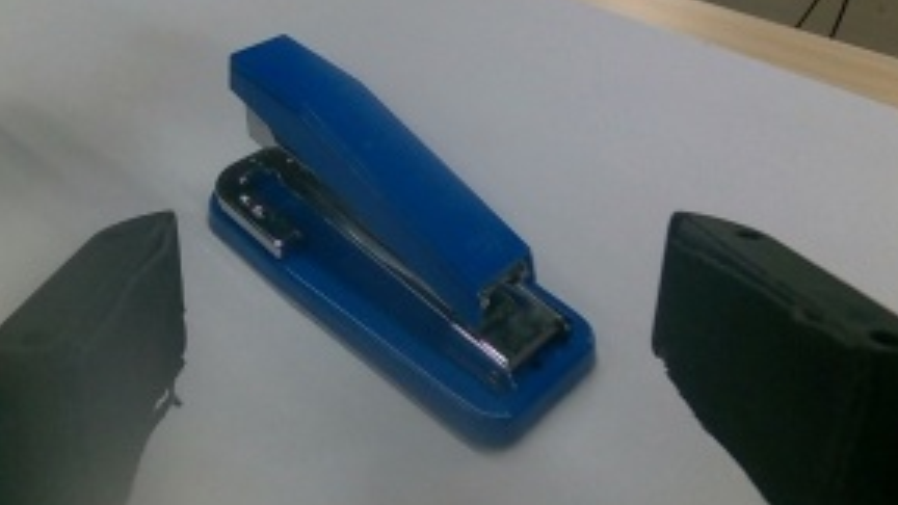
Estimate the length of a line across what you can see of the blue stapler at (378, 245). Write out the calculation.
True size ≈ 5.8 cm
Opposite edges: (313, 313), (450, 172)
Apparent size = √((450 − 313)² + (313 − 172)²) = 197 px
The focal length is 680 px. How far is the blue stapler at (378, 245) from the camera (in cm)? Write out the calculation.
Depth = focal length × true size / apparent size = 680 × 5.8 / 197 = 20.0 cm
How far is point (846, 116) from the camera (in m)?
0.283
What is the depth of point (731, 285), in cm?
7.5
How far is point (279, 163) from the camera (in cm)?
22.3
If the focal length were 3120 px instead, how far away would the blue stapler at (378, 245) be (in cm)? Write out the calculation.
Depth = focal length × true size / apparent size = 3120 × 5.8 / 197 = 91.9 cm
